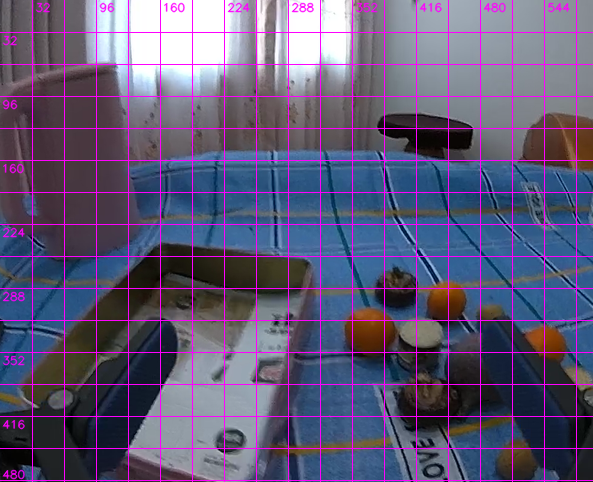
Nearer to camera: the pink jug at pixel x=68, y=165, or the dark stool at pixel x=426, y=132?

pink jug

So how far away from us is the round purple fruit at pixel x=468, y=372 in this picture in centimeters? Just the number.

20.0

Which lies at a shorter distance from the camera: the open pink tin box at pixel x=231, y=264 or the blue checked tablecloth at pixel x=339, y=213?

open pink tin box

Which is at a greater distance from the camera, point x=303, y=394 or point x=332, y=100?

point x=332, y=100

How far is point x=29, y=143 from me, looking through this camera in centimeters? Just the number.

31.5

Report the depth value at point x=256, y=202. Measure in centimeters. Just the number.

47.9

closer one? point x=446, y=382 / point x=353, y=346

point x=446, y=382

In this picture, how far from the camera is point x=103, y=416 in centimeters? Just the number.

6.7

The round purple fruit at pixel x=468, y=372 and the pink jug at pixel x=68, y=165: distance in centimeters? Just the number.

41.2

